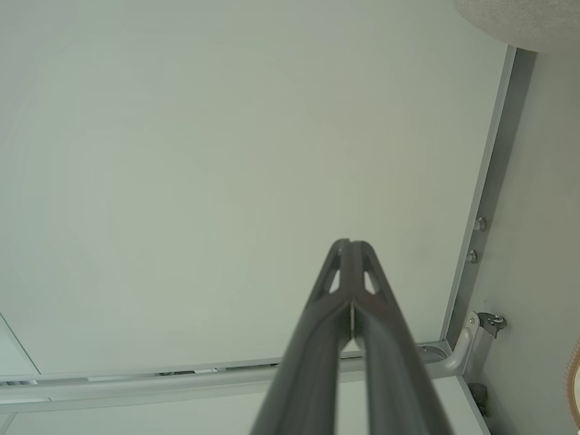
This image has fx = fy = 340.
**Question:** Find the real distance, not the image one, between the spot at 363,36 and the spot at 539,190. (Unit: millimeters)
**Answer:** approx 471 mm

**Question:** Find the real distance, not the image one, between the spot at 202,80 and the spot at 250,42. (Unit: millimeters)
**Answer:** approx 115 mm

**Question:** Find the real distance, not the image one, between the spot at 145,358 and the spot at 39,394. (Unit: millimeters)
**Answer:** approx 249 mm

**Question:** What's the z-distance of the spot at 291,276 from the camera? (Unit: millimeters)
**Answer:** Roughly 873 mm from the viewpoint.

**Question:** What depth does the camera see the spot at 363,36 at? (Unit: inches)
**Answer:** 24.0 in or so.

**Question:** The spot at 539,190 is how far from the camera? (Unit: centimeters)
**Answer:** Approximately 62.5 cm.

